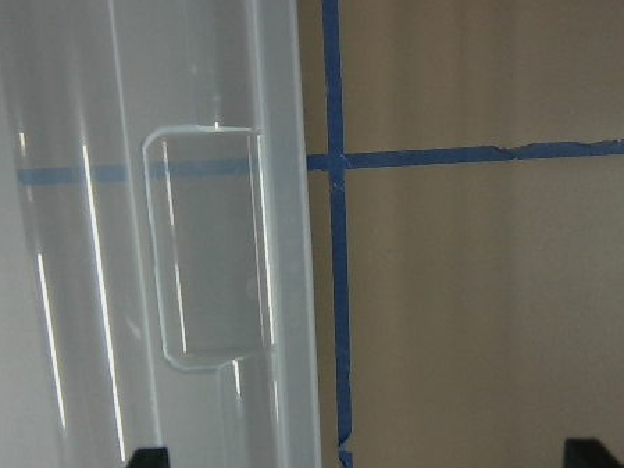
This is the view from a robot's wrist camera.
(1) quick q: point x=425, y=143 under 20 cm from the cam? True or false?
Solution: False.
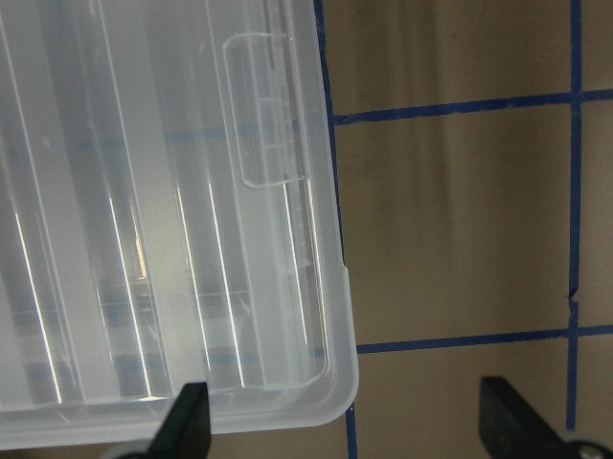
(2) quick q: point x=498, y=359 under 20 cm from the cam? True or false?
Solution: False.
